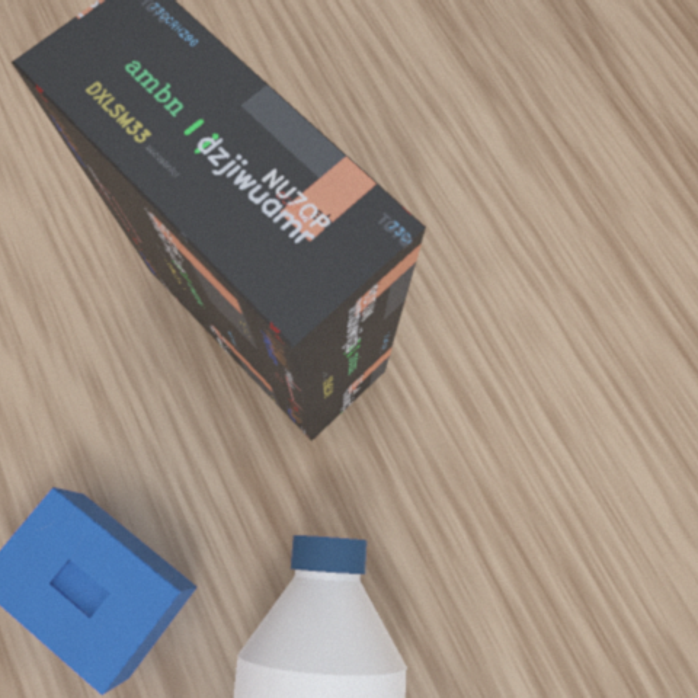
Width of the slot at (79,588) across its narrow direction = 1 cm
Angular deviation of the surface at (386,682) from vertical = 43 degrees
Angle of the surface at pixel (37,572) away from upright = 90 degrees
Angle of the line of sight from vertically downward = 17 degrees
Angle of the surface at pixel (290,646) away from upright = 50 degrees
